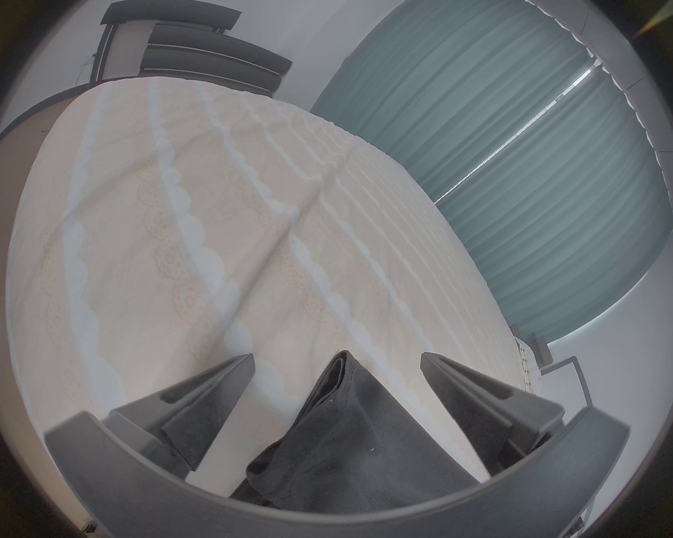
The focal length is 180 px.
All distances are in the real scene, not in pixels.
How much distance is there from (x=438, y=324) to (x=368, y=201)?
219 millimetres

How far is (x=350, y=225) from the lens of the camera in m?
0.209

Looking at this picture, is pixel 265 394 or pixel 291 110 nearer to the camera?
pixel 265 394

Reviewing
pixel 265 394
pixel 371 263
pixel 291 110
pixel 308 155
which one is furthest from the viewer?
pixel 291 110

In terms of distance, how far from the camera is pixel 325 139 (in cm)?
33.5

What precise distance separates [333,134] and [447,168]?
121.5 centimetres

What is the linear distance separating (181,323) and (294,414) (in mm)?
75

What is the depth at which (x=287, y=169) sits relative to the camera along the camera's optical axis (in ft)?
0.634

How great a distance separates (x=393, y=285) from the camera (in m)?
0.205

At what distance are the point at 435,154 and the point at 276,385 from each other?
164.6 cm

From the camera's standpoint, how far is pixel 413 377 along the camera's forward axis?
0.498ft

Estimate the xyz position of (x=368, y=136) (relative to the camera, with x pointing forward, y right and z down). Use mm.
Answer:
(1395, 294, -1192)

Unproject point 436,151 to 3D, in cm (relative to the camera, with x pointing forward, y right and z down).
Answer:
(114.3, 78.7, -91.4)

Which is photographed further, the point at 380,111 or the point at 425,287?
the point at 380,111

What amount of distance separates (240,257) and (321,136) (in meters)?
0.359

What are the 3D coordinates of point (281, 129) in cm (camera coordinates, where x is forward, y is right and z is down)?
(24.0, -8.6, -22.5)

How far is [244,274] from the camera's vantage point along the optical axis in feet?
0.336

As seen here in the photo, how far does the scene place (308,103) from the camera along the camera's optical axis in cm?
148.8

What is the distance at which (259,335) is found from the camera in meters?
0.093

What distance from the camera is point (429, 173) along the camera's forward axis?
1.239m

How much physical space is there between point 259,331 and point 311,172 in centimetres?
20.1

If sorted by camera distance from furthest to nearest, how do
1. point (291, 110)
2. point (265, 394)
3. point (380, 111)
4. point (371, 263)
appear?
1. point (380, 111)
2. point (291, 110)
3. point (371, 263)
4. point (265, 394)

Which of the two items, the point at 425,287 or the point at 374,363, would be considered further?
the point at 425,287
